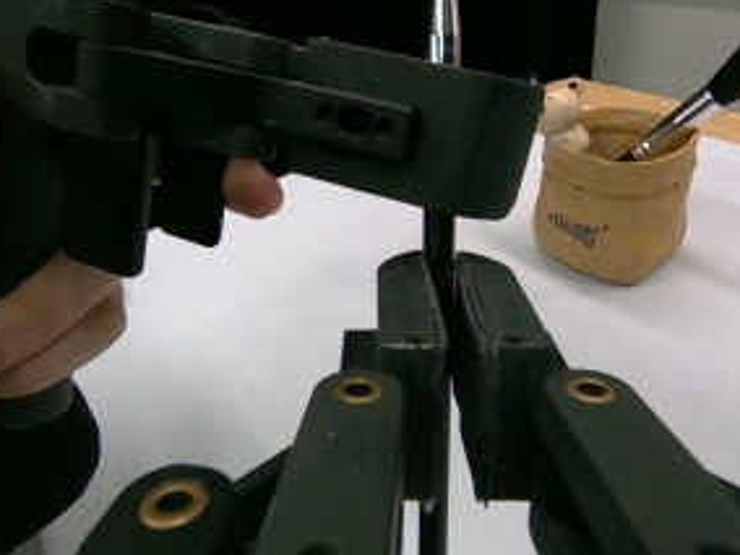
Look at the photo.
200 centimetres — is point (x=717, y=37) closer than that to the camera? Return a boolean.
True
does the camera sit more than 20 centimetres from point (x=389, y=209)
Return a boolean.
True
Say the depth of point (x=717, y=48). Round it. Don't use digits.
One hundred thirty-one centimetres.
